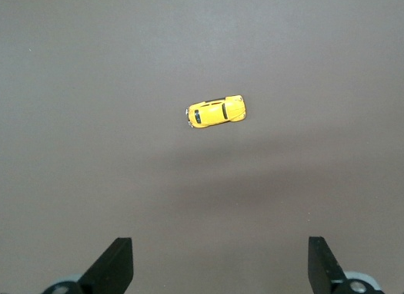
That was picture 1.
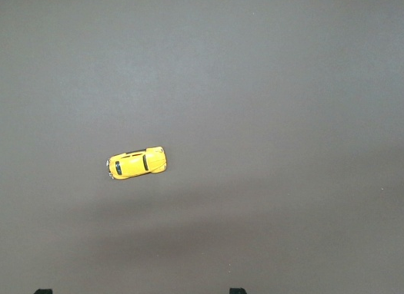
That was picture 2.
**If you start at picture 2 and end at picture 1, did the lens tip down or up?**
Down.

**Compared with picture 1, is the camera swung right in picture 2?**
Yes.

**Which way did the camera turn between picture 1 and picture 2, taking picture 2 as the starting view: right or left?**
Left.

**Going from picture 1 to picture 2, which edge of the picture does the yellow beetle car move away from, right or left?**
Right.

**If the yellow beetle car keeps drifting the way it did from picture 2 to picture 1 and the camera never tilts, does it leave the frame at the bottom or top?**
Top.

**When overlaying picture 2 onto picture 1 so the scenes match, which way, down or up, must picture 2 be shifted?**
Up.

